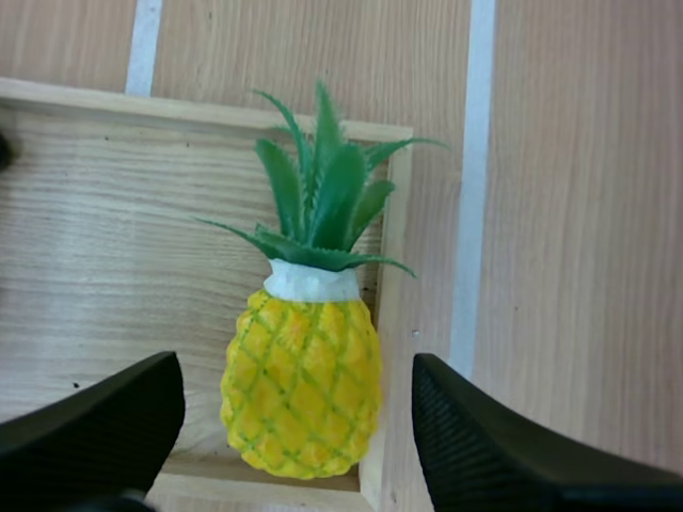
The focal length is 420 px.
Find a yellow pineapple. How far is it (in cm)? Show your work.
Position in the image: (304, 389)
Endpoints: (254, 468), (339, 125)
Apparent size = √((339 - 254)² + (468 - 125)²) = 353 px
Physical size ≈ 11.5 cm
Distance = focal length × physical size / apparent size = 420 × 11.5 / 353 = 13.7 cm
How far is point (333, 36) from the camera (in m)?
0.20
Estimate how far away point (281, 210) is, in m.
0.13
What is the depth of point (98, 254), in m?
0.18
